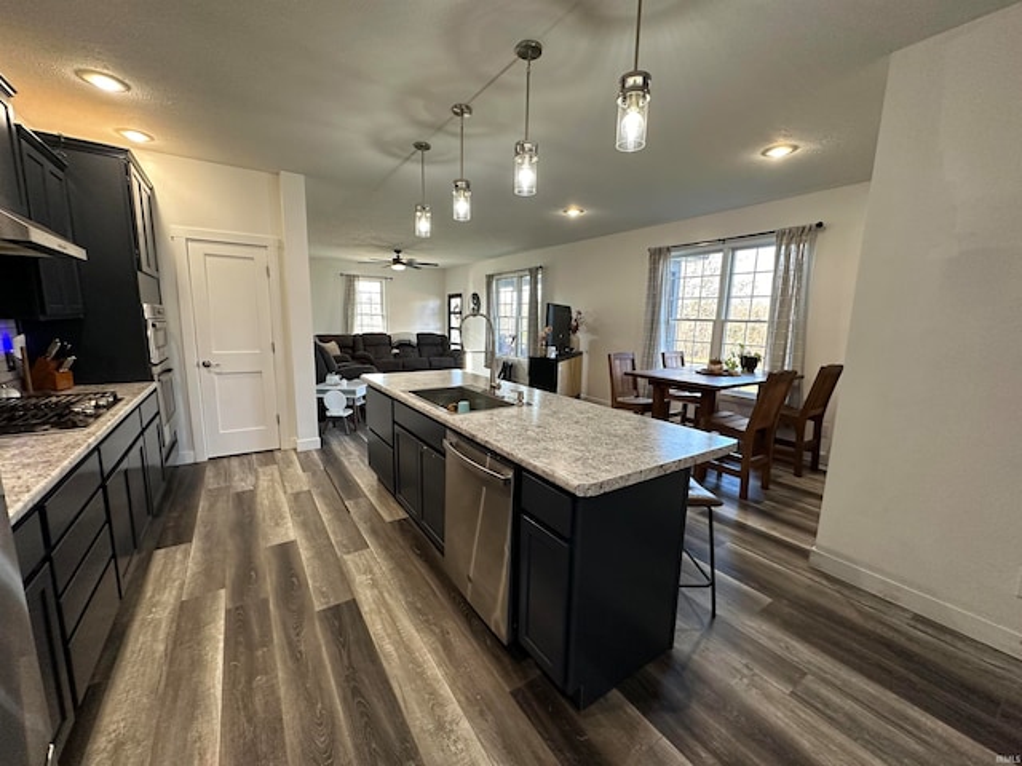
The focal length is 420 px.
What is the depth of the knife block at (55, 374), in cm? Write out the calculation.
Opposite edges: (30, 374), (73, 374)
Actual span ≈ 25.6 cm
Apparent span = 73 − 30 = 43 px
Distance from the camera = focal length × actual span ÷ apparent span = 420 × 25.6 ÷ 43 = 250.0 cm
